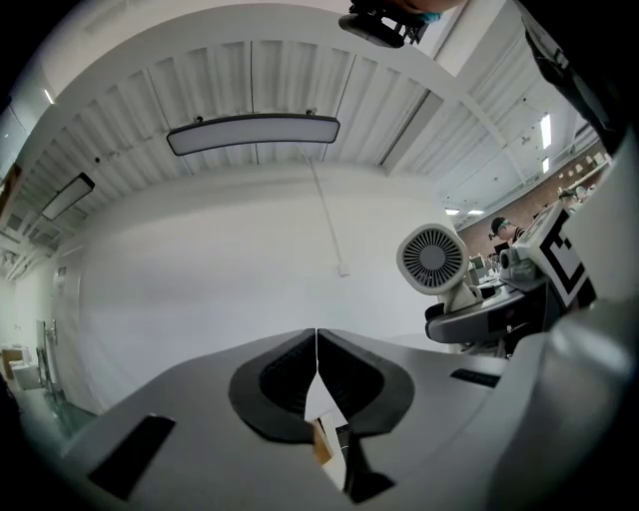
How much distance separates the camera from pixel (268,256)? About 39.9 in.
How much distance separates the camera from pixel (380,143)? About 51.2 in.
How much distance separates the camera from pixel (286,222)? About 44.1 in.
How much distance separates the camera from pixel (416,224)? About 53.8 in.
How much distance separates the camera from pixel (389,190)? About 57.1 in.
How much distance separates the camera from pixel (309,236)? About 43.9 in.
